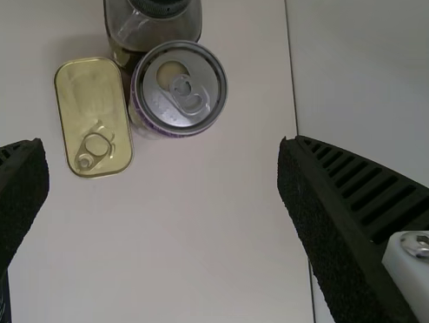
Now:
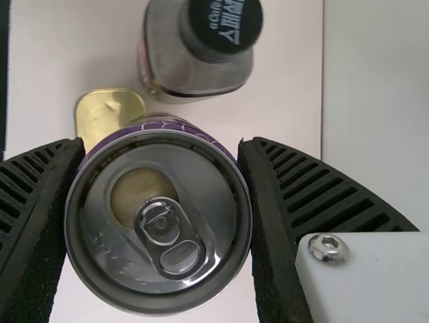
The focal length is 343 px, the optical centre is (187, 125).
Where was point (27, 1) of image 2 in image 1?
out of view
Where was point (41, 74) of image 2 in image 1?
[23, 57]
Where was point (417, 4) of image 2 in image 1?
out of view
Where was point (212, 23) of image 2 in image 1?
out of view
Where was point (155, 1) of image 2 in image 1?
out of view
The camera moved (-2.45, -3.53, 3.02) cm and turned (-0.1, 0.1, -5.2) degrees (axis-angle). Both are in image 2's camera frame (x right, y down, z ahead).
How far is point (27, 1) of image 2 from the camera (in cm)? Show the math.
Same point in image 1: out of view, so can't triangulate
Estimated depth ≈ 29.2 cm
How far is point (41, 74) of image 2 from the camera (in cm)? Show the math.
Same point in image 1: (23, 57)
Lens distortion: small
Without the rotation = (23, 57) rotated by (0.1, -0.1, 5.2) degrees = (29, 42)
Disparity in y = 42 - 74 = -32 px
Pixels from centre = 42 - 125 = -83 px
Depth = (focal length * move down - pixels from centre * move ahead) / disparity = (343 * (-3.53) - (-83) * 3.02) / (-32) = (-1210.79 - (-250.66)) / (-32) = -960.13 / (-32) = 30.0 cm
